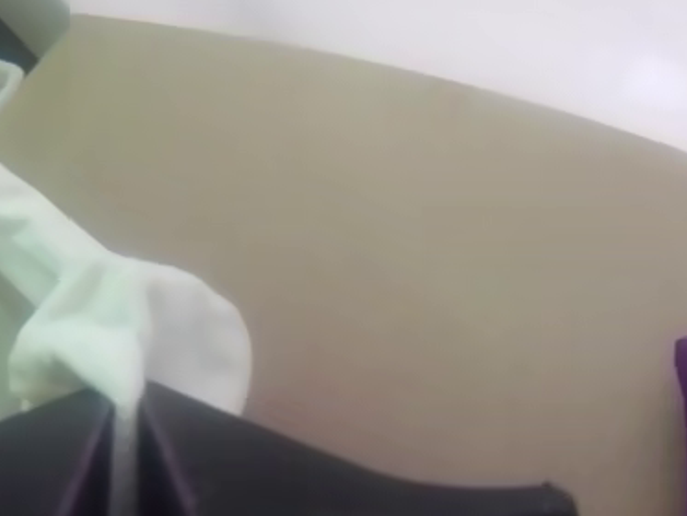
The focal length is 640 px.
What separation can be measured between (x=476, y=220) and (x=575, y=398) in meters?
0.150

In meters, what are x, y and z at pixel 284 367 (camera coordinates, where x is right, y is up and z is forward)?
(-0.040, -0.078, 0.450)

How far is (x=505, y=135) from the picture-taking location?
487 millimetres

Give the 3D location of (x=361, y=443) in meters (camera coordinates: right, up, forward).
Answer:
(0.017, -0.120, 0.406)

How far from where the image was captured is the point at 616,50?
0.539 metres

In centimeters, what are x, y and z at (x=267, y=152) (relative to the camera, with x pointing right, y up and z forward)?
(-6.6, 9.5, 56.1)

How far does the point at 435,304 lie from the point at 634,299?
0.142 meters

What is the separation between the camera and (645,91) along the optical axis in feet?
1.817

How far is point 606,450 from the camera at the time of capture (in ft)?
1.164

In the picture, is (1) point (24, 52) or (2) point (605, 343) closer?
(2) point (605, 343)

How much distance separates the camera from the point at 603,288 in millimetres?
405

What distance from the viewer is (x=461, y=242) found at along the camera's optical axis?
457 millimetres

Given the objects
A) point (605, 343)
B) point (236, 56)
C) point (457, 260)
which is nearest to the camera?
point (605, 343)

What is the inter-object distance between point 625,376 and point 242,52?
1.611ft

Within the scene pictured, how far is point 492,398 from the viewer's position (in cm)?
39.6

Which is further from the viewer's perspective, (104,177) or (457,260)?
(104,177)

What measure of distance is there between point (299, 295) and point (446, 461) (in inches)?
6.69

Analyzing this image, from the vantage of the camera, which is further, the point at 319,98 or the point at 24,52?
the point at 24,52

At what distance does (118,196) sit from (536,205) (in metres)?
0.395

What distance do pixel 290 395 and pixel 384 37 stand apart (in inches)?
18.62

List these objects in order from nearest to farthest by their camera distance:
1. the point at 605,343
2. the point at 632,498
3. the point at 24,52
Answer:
the point at 632,498 < the point at 605,343 < the point at 24,52

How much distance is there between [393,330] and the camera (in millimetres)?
440

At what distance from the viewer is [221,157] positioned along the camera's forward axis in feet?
1.888
